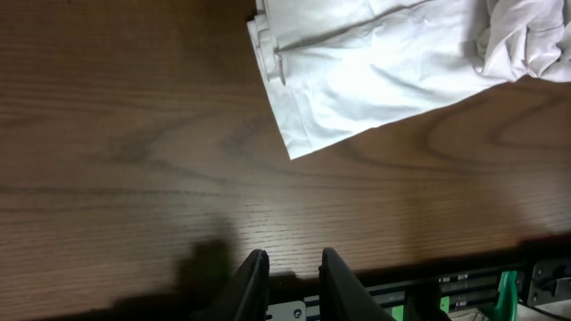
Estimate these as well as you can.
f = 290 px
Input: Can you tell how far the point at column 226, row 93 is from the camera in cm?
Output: Depth: 27.4 centimeters.
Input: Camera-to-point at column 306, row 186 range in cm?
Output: The camera is 31.1 centimeters from the point at column 306, row 186.
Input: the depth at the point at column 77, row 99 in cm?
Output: 25.1 centimeters.
